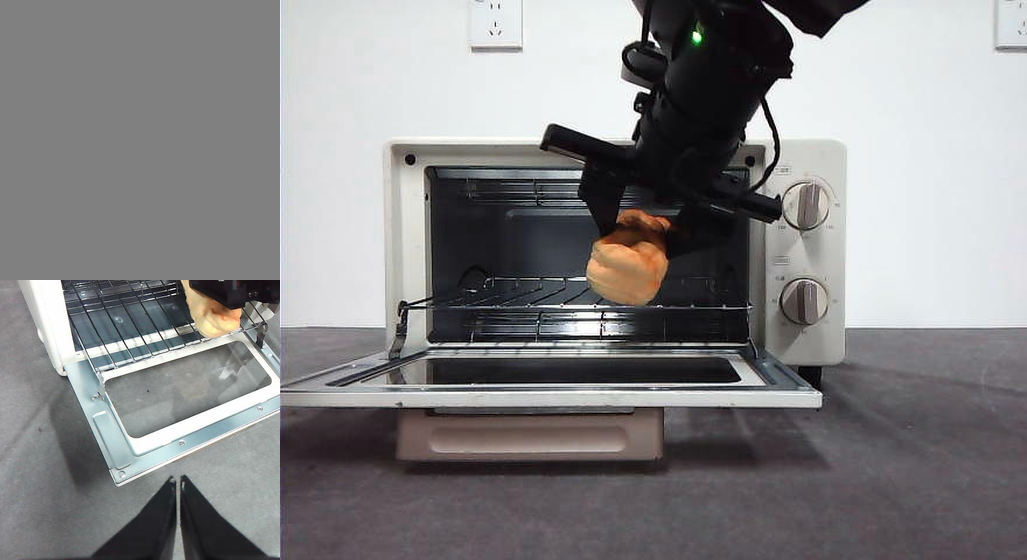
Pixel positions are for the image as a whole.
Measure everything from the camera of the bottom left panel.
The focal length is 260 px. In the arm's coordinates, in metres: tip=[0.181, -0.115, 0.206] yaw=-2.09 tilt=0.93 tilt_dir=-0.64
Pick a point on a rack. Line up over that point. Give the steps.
Rack: at (128, 321)
Where the gripper would land: (150, 536)
Error right in the image ≈ -0.053 m
Error up in the image ≈ 0.291 m
Image right, in the arm's axes = (cos(yaw), sin(yaw)) = (cos(-2.09), sin(-2.09)) = (-0.496, -0.868)
Image up, in the arm's axes = (-sin(yaw), cos(yaw)) = (0.868, -0.496)
Move = error right × image right + error up × image up = -0.053 × (-0.496, -0.868) + 0.291 × (0.868, -0.496) = (0.279, -0.098) m
New position = tip + move = (0.181, -0.115) + (0.279, -0.098) = (0.460, -0.213) m
Length of the move = √(0.279² + (-0.098)²) = 0.296 m
Lined up to begin with (within 0.02 m)? 0.296 ≥ 0.02, so no
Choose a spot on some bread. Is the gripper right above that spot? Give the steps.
Bread: at (212, 317)
Where the gripper would land: (150, 536)
Error right in the image ≈ 0.043 m
Error up in the image ≈ 0.191 m
Image right, in the arm's axes = (cos(yaw), sin(yaw)) = (cos(-2.09), sin(-2.09)) = (-0.496, -0.868)
Image up, in the arm's axes = (-sin(yaw), cos(yaw)) = (0.868, -0.496)
Move = error right × image right + error up × image up = 0.043 × (-0.496, -0.868) + 0.191 × (0.868, -0.496) = (0.144, -0.132) m
New position = tip + move = (0.181, -0.115) + (0.144, -0.132) = (0.325, -0.247) m
Length of the move = √(0.144² + (-0.132)²) = 0.195 m
Lined up (within 0.02 m)? 0.195 ≥ 0.02, so no
